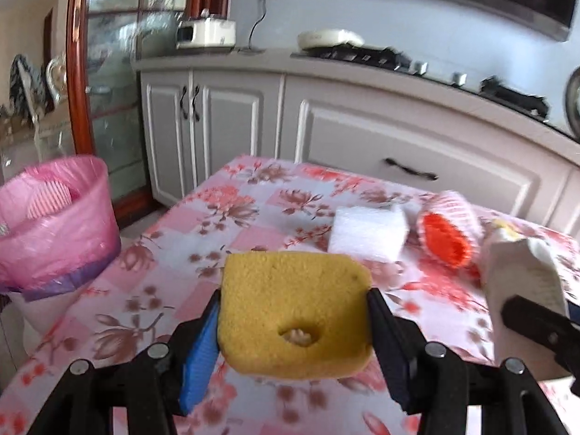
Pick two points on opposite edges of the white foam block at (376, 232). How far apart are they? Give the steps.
Real size ≈ 8.6 cm
Endpoints: (331, 228), (407, 235)
Apparent size = √((407 - 331)² + (235 - 228)²) = 76 px
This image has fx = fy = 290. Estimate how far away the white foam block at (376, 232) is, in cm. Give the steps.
Depth = focal length × real size / apparent size = 290 × 8.6 / 76 = 32.8 cm
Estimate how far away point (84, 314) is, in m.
0.213
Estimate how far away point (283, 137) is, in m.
0.765
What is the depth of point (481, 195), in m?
0.549
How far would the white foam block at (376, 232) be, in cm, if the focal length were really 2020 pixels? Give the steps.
Depth = focal length × real size / apparent size = 2020 × 8.6 / 76 = 228.6 cm
